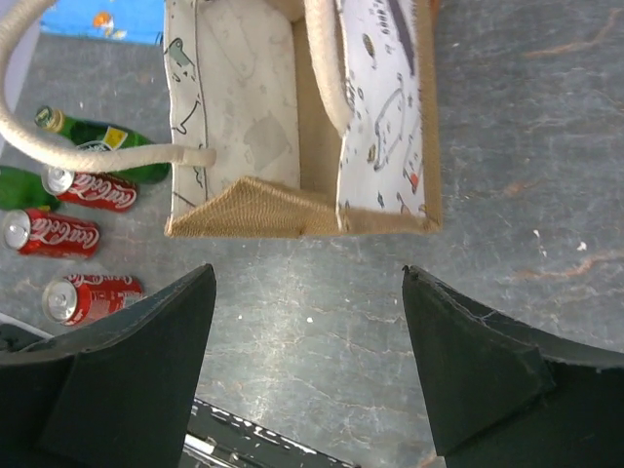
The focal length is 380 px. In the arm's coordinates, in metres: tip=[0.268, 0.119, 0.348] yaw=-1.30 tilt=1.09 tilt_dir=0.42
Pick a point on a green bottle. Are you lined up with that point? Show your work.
Green bottle: pixel (90, 136)
Spot straight below the gripper: (386, 295)
Error right in the image ≈ -0.334 m
Error up in the image ≈ 0.191 m
Image right, in the arm's axes = (cos(yaw), sin(yaw)) = (cos(-1.30), sin(-1.30)) = (0.267, -0.964)
Image up, in the arm's axes = (-sin(yaw), cos(yaw)) = (0.964, 0.267)
Move = error right × image right + error up × image up = -0.334 × (0.267, -0.964) + 0.191 × (0.964, 0.267) = (0.095, 0.373) m
New position = tip + move = (0.268, 0.119) + (0.095, 0.373) = (0.363, 0.492) m
Distance to move = √(0.095² + 0.373²) = 0.385 m
Lined up (within 0.02 m)? 0.385 ≥ 0.02, so no
